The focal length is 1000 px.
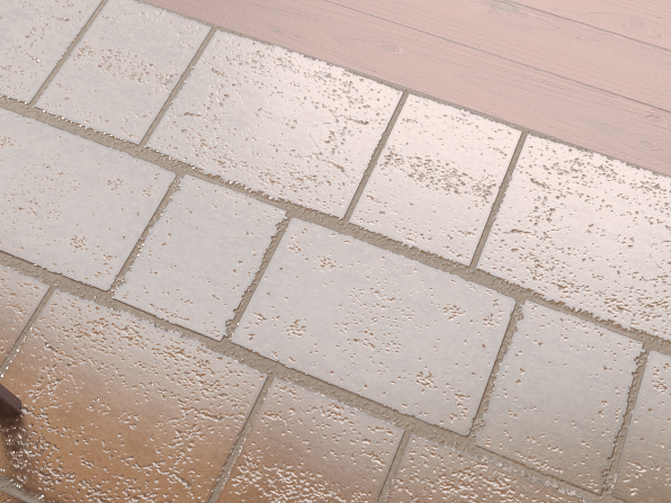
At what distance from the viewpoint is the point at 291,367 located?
2.08m

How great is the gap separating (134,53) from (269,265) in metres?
0.70

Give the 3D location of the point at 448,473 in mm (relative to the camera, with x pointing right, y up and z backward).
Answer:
(222, -437, -1981)

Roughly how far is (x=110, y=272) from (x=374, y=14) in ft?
3.22

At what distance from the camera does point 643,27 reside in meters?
2.61

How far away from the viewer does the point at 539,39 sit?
257 centimetres

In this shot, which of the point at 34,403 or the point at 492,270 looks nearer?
the point at 34,403

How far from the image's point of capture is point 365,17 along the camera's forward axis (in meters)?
2.58

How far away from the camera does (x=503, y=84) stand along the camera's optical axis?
8.17 feet

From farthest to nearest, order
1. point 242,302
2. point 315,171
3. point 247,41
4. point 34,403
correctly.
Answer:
point 247,41, point 315,171, point 242,302, point 34,403

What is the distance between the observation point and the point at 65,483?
192 cm

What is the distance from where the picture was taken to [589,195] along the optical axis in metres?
2.34

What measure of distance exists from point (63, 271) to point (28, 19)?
758mm

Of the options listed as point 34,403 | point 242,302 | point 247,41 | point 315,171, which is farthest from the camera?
point 247,41

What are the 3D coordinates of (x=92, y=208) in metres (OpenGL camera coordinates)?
(-0.55, 0.10, -2.24)

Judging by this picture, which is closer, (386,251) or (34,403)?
(34,403)

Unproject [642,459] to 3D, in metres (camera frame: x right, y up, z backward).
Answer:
(0.61, -0.41, -2.02)

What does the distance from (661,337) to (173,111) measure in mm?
1219

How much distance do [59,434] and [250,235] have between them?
1.98 feet

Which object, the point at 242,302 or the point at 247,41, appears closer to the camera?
the point at 242,302

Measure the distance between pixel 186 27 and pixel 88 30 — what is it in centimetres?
25

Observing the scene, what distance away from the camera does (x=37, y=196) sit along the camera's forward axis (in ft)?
7.38

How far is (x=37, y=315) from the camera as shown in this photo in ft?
6.89
